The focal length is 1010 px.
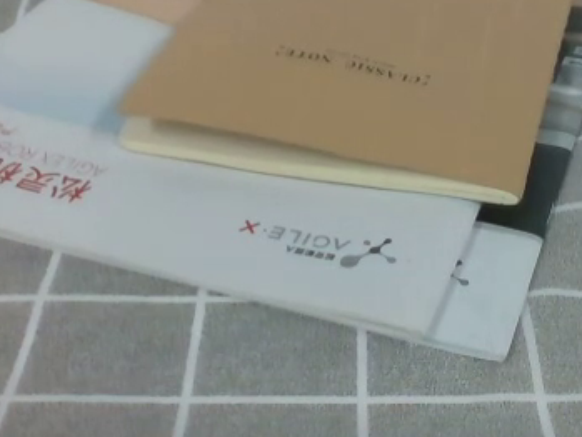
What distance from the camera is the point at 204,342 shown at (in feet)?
0.957

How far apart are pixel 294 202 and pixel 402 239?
0.131 ft

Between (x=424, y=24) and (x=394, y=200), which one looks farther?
(x=424, y=24)

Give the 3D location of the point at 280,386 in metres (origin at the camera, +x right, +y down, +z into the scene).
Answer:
(-0.003, 0.046, 0.278)

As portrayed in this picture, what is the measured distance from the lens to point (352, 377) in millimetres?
279

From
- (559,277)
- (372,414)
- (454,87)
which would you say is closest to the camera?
(372,414)

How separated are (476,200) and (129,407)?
0.421 feet

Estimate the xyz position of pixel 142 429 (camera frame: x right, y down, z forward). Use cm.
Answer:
(-3.9, 5.6, 26.9)

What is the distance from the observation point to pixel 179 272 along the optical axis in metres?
0.312

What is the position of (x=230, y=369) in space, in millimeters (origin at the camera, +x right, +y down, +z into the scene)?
(-17, 42, 283)

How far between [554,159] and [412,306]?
0.287ft

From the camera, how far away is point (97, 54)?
0.409 meters

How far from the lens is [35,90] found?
39.2 centimetres

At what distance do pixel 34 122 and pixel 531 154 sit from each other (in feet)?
0.587

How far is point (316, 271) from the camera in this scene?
307mm

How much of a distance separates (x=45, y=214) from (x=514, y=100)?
16.4cm

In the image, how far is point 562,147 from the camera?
1.143ft

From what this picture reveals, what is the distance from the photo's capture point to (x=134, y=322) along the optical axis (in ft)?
0.982

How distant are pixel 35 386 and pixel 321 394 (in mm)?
79

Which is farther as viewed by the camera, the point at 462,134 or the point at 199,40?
the point at 199,40

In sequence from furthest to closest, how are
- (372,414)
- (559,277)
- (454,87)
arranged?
1. (454,87)
2. (559,277)
3. (372,414)

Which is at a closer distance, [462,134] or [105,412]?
[105,412]

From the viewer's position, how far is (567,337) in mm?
286
